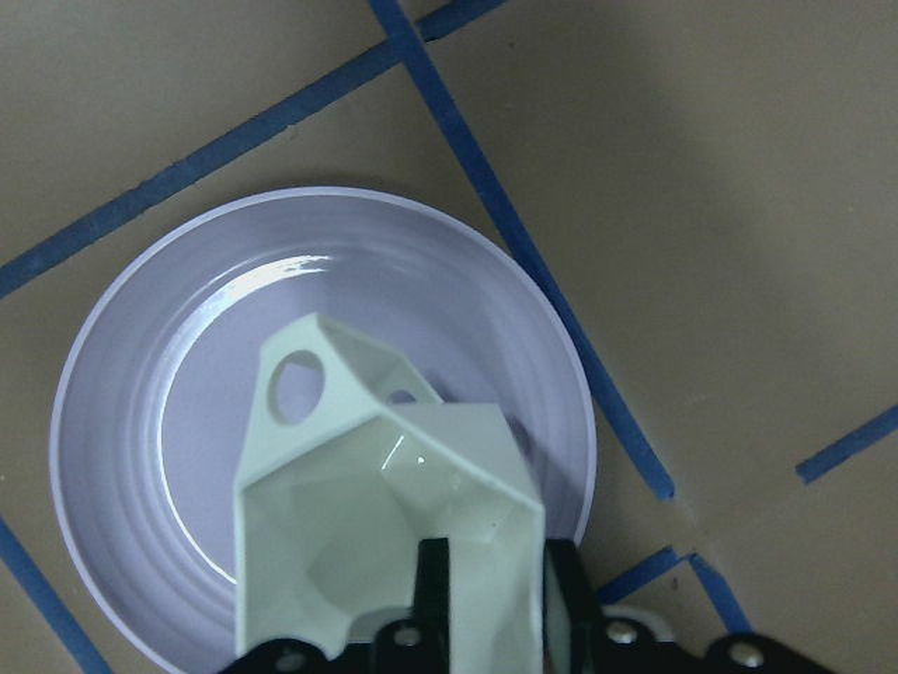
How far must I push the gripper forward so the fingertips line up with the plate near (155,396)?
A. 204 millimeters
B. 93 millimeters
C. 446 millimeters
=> B
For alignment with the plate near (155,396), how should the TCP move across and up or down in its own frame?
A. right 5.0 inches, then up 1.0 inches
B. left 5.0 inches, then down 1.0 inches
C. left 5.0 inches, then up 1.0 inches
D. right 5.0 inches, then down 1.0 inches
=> C
